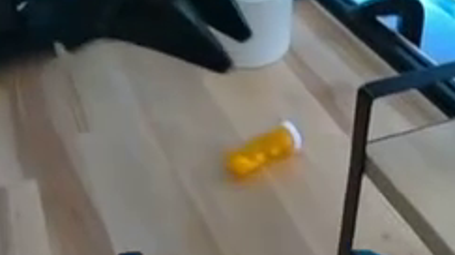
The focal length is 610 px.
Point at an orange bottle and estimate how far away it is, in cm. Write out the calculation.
Position in the image: (274, 145)
Endpoints: (229, 172), (299, 131)
Span in pixels = √((299 − 229)² + (172 − 131)²) = 81 px
Physical span ≈ 6.8 cm
Depth = focal length × physical span ÷ span in pixels = 610 × 6.8 ÷ 81 = 51.2 cm
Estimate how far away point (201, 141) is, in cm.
54.0
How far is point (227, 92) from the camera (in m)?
0.598
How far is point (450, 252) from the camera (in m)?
0.241
